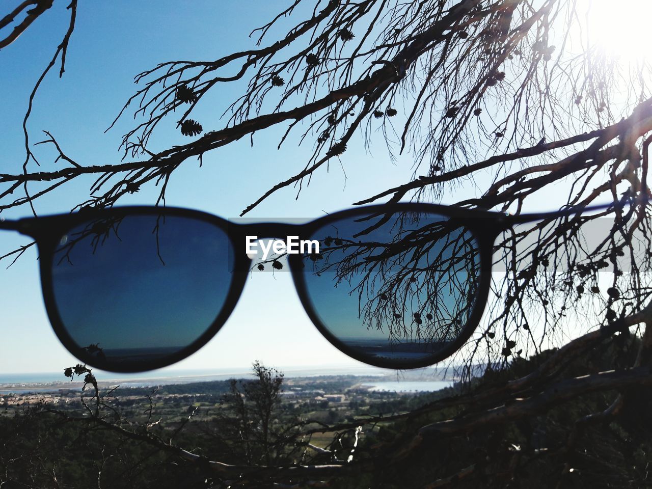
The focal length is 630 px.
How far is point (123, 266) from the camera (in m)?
0.216
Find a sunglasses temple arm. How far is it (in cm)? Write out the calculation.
Position in the image: (574, 211)
Opposite edges: (509, 221), (648, 200)
Size in the image = √((648 − 509)² + (221 − 200)²) = 141 px
True size ≈ 3.7 cm
Depth = focal length × true size / size in the image = 630 × 3.7 / 141 = 16.5 cm
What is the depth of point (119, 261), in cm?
21.6
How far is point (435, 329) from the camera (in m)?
0.173
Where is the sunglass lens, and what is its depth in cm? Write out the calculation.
Position in the image: (140, 287)
Opposite edges: (57, 313), (232, 254)
Size in the image = √((232 − 57)² + (313 − 254)²) = 185 px
True size ≈ 6.3 cm
Depth = focal length × true size / size in the image = 630 × 6.3 / 185 = 21.5 cm
